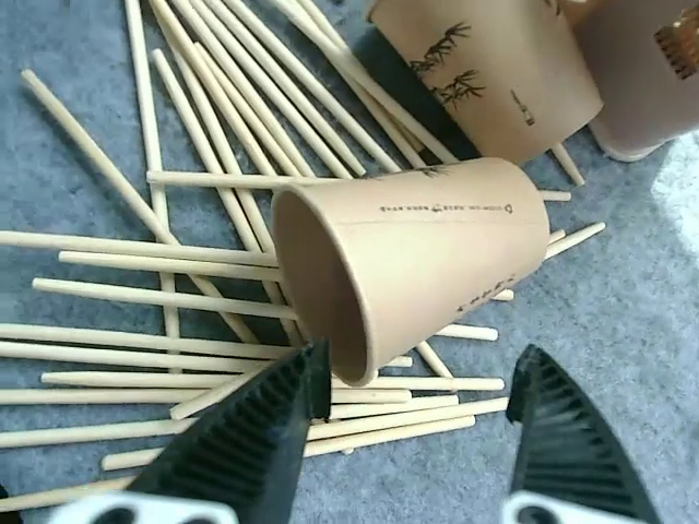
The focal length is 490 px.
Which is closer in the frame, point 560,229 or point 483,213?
point 483,213

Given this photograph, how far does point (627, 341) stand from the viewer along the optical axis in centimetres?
24.9

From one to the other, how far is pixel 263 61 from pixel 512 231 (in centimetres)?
13.4

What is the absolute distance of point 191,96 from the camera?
215mm

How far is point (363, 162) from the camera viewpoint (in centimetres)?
22.8

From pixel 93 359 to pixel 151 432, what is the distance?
3.7 centimetres

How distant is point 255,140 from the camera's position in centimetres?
21.5

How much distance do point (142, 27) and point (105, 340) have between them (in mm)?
133

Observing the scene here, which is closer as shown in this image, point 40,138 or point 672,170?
point 40,138

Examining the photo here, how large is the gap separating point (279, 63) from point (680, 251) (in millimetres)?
224

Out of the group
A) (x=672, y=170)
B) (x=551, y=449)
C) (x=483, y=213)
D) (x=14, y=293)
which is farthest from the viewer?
(x=672, y=170)

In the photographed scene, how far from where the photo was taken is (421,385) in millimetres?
218

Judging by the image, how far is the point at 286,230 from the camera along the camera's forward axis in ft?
0.567

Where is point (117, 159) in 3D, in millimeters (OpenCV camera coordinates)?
(-102, -43, 207)

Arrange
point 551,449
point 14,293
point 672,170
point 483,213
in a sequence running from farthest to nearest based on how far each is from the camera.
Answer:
point 672,170 → point 14,293 → point 483,213 → point 551,449

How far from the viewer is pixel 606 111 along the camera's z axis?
0.793 feet

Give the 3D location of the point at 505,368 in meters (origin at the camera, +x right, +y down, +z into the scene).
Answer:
(0.068, 0.051, 0.236)

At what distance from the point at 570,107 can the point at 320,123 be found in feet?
0.341

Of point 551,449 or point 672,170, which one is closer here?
point 551,449

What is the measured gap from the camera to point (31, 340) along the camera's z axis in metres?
0.196

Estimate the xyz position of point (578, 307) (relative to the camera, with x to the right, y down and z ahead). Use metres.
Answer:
(0.107, 0.022, 0.245)

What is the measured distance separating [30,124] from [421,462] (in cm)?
22.0

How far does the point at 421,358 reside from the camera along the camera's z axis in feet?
0.748
